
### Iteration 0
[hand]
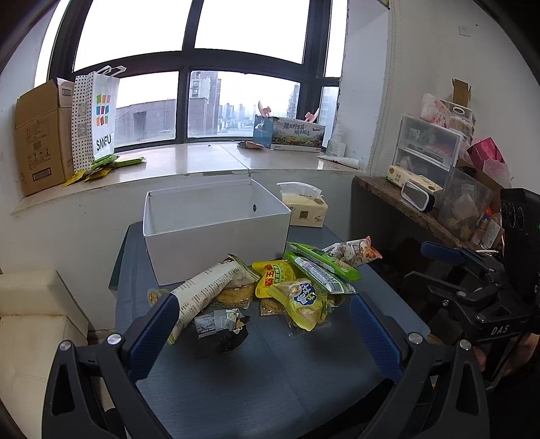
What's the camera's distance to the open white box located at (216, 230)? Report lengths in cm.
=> 36 cm, roughly.
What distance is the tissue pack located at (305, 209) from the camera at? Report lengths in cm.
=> The tissue pack located at (305, 209) sits about 58 cm away.

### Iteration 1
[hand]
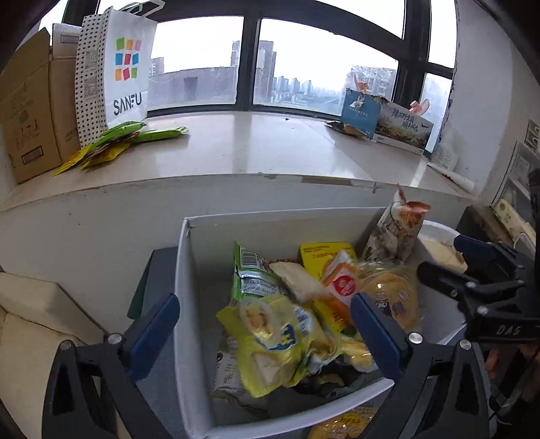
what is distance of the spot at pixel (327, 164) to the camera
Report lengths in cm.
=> That's 33 cm.
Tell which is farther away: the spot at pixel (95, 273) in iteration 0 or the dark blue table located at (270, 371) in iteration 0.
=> The spot at pixel (95, 273) in iteration 0 is further.
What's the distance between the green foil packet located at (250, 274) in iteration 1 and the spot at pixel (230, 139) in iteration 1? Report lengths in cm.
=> Approximately 29 cm.
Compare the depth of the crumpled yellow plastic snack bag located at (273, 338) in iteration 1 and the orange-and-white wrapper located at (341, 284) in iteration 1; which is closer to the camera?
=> The crumpled yellow plastic snack bag is nearer.
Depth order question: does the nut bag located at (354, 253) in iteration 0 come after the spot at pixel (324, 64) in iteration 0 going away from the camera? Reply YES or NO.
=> NO
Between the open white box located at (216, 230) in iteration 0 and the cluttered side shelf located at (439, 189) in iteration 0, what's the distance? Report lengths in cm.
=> About 79 cm, straight-line.
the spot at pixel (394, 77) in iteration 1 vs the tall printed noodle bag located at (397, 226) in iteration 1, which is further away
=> The more distant is the spot at pixel (394, 77) in iteration 1.
